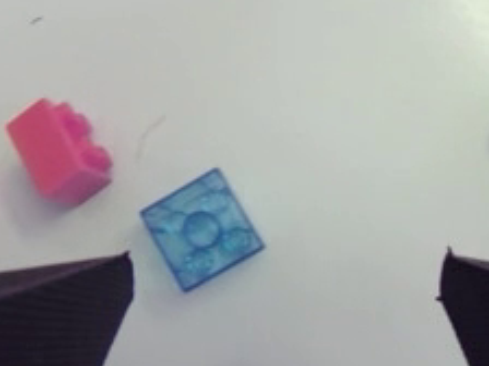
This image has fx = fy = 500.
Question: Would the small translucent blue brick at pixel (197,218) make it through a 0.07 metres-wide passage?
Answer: Yes.

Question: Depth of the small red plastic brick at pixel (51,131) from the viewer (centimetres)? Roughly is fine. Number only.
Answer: 16

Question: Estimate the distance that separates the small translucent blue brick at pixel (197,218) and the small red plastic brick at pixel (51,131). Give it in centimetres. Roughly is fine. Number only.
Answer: 6

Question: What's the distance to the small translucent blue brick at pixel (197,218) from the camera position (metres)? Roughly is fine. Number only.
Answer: 0.16

